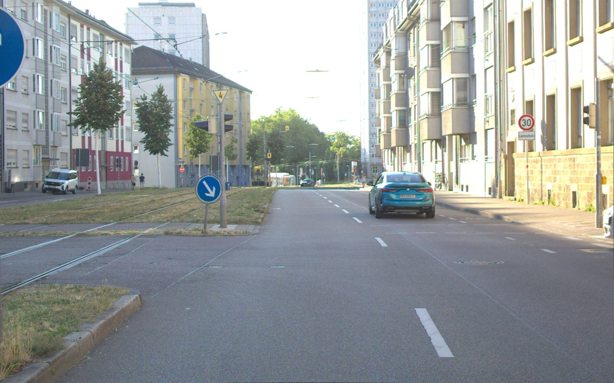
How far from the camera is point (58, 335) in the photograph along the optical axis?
8.83m

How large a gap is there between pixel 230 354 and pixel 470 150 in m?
49.0

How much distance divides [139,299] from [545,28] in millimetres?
30818

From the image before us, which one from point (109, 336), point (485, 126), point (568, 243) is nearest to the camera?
point (109, 336)

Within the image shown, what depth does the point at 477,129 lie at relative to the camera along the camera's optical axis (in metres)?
53.5

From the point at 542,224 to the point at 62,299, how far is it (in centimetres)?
1938

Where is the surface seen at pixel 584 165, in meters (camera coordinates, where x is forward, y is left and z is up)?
(34.28, -8.73, 0.68)

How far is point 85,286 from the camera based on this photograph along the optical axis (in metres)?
13.2

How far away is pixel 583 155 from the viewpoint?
113 ft

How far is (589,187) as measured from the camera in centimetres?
3373

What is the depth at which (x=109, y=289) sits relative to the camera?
40.4 ft

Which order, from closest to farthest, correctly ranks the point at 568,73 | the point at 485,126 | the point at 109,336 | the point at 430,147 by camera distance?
the point at 109,336
the point at 568,73
the point at 485,126
the point at 430,147

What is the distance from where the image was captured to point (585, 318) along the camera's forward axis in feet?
36.6

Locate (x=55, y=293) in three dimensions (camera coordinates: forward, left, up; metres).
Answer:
(12.06, 2.75, -1.16)

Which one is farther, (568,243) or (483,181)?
(483,181)

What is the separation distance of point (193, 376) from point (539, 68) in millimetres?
34594

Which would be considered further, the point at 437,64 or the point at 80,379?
the point at 437,64

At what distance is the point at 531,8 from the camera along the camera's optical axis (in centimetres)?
4157

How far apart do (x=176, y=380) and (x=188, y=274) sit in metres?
7.29

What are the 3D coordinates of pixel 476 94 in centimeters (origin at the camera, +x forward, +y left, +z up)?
(5356, -838, 451)

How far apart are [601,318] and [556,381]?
11.3 ft

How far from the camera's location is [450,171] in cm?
6406
